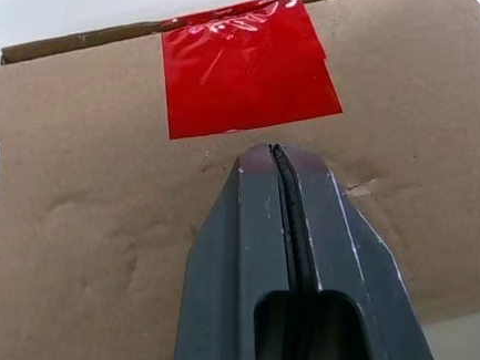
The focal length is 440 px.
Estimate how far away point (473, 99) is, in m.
0.110
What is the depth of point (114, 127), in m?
0.113
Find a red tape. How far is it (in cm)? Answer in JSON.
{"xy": [243, 63], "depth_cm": 12.1}
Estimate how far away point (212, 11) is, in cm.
13.1
